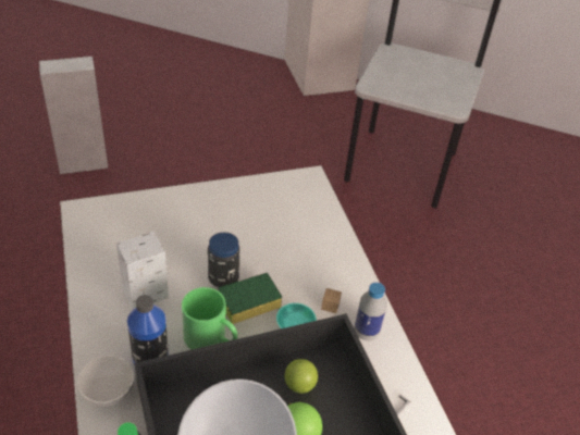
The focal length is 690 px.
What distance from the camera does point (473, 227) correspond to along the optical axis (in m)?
2.811

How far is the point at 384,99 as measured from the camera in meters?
2.620

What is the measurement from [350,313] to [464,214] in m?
1.577

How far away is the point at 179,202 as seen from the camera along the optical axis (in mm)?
1613

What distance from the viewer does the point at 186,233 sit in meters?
1.544

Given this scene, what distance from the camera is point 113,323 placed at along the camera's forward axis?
1.354 m

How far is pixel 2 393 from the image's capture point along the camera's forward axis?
83.78 inches

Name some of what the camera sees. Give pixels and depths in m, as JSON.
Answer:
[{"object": "jar", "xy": [223, 259], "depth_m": 1.372}, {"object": "block", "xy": [331, 300], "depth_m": 1.393}, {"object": "sponge", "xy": [250, 297], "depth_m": 1.379}, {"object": "mug", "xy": [202, 310], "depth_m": 1.354}]

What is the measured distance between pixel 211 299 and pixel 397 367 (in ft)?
1.234

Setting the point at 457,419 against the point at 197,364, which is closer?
the point at 197,364

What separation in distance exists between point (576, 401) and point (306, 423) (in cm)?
144.8

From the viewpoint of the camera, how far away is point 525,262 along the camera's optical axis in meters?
2.691

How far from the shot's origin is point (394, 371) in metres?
1.323

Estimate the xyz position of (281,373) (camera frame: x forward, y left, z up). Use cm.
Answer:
(129.7, 1.6, -29.0)

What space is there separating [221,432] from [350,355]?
28.9 centimetres

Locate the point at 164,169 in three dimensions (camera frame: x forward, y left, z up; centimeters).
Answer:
(293.7, 53.2, 20.6)
